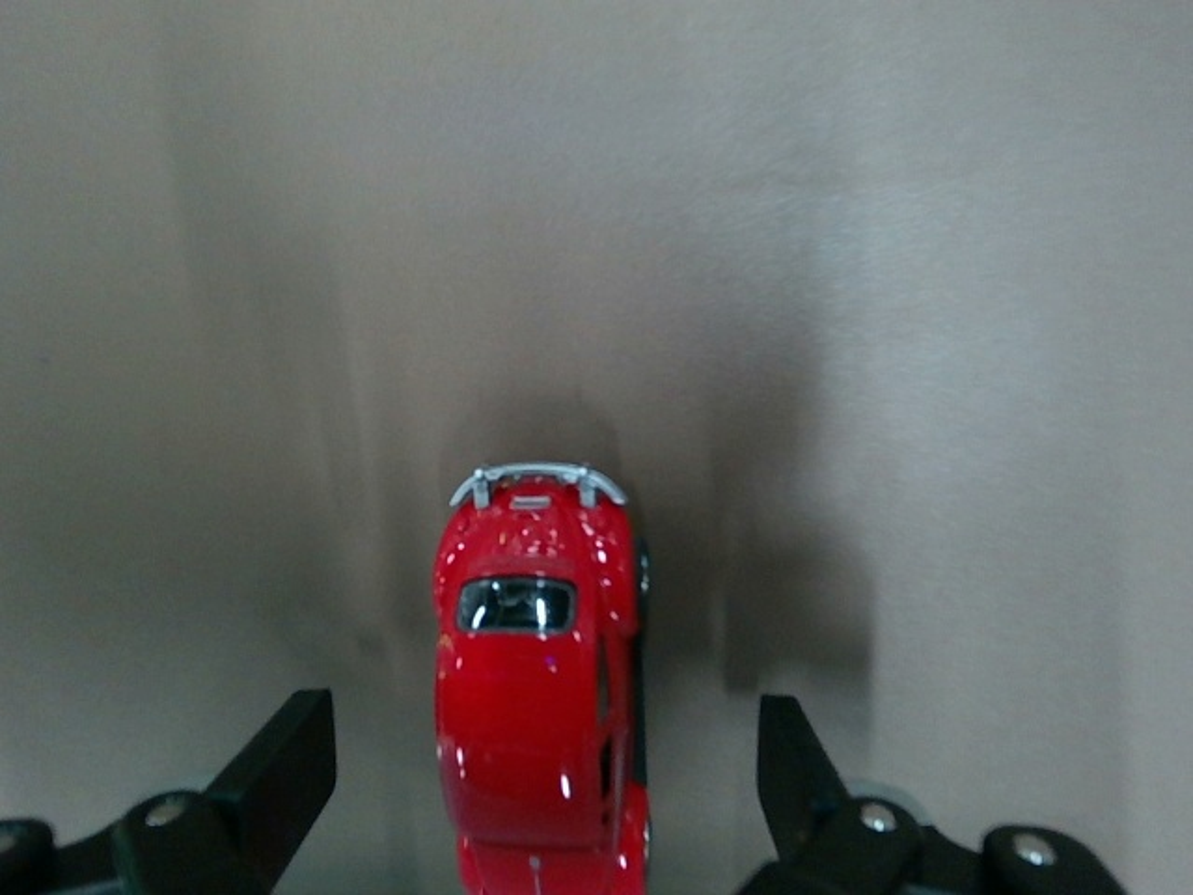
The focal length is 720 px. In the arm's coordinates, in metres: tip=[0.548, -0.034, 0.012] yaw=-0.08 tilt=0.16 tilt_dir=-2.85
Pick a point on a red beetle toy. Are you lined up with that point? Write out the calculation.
Red beetle toy: at (537, 700)
Going straight down, the gripper lands at: (553, 713)
Error right in the image: about 0.003 m
Error up in the image: about 0.019 m
Image right, in the arm's axes = (cos(yaw), sin(yaw)) = (cos(-0.08), sin(-0.08)) = (0.997, -0.080)
Image up, in the arm's axes = (-sin(yaw), cos(yaw)) = (0.080, 0.997)
Move = error right * image right + error up * image up = 0.003 * (0.997, -0.080) + 0.019 * (0.080, 0.997) = (0.005, 0.019) m
New position = tip + move = (0.548, -0.034) + (0.005, 0.019) = (0.553, -0.015) m
Length of the move = sqrt(0.005^2 + 0.019^2) = 0.01965 m
Lined up (within 0.02 m)? 0.01965 < 0.02, so yes
